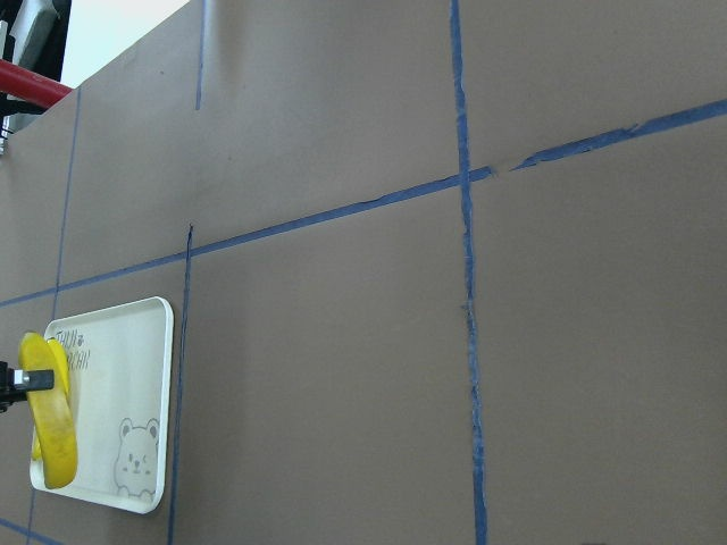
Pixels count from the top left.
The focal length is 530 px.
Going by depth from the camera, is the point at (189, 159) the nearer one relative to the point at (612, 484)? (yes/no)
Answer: No.
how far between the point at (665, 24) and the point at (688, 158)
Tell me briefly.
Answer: Close to 10.1 cm.
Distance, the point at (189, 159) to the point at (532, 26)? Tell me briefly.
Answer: Approximately 48.1 cm.
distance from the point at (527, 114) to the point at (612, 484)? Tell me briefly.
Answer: Around 27.6 cm.
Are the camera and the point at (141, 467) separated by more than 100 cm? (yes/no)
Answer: No.
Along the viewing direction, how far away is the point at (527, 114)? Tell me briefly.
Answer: 41.8 cm.
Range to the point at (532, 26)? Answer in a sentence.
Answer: Its depth is about 42.7 cm.
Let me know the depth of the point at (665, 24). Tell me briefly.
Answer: 36.3 cm or so.
